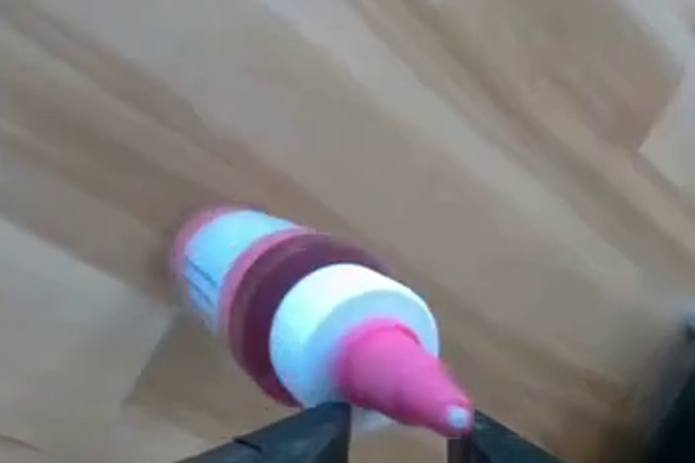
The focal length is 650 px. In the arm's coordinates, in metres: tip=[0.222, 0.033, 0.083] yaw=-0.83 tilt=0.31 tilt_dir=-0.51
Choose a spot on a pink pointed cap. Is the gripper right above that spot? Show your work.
Pink pointed cap: at (396, 380)
Spot straight below the gripper: (283, 294)
Offset right in the picture ≈ -0.004 m
Offset up in the picture ≈ 0.010 m (as if seen from straight overhead; perspective puts the point's pixel below the landing spot)
Picture right, in the arm's axes = (cos(yaw), sin(yaw)) = (cos(-0.83), sin(-0.83)) = (0.675, -0.738)
Picture up, in the arm's axes = (-sin(yaw), cos(yaw)) = (0.738, 0.675)
Move = offset right × picture right + offset up × picture up = -0.004 × (0.675, -0.738) + 0.010 × (0.738, 0.675) = (0.005, 0.010) m
Target = tip + move = (0.222, 0.033) + (0.005, 0.010) = (0.227, 0.043) m
Length of the move = √(0.005² + 0.010²) = 0.011 m
Lined up (within 0.02 m)? 0.011 < 0.02, so yes
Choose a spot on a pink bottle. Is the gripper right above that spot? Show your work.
Pink bottle: at (324, 326)
Spot straight below the gripper: (283, 294)
Offset right in the picture ≈ -0.011 m (as if seen from straight overhead; perspective puts the point's pixel right of the landing spot)
Offset up in the picture ≈ 0.016 m (as if seen from straight overhead; perspective puts the point's pixel below the landing spot)
Picture right, in the arm's axes = (cos(yaw), sin(yaw)) = (cos(-0.83), sin(-0.83)) = (0.675, -0.738)
Picture up, in the arm's axes = (-sin(yaw), cos(yaw)) = (0.738, 0.675)
Move = offset right × picture right + offset up × picture up = -0.011 × (0.675, -0.738) + 0.016 × (0.738, 0.675) = (0.004, 0.019) m
Target = tip + move = (0.222, 0.033) + (0.004, 0.019) = (0.226, 0.052) m
Length of the move = √(0.004² + 0.019²) = 0.019 m
Lined up (within 0.02 m)? 0.019 < 0.02, so yes
